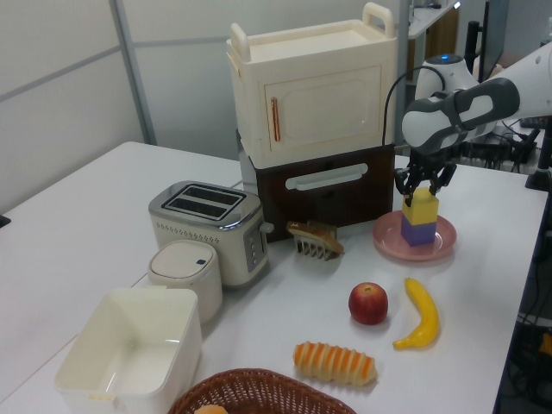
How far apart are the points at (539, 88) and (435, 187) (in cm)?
46.7
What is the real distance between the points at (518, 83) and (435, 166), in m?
0.368
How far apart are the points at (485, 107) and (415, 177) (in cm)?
36.9
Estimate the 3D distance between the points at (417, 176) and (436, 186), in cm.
6.5
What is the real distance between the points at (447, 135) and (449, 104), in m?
0.062
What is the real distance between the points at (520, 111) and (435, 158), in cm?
33.2
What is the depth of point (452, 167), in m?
1.173
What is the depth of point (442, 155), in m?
1.118
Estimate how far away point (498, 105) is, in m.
0.791
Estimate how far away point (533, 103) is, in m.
0.767
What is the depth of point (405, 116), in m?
0.964
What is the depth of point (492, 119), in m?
0.818
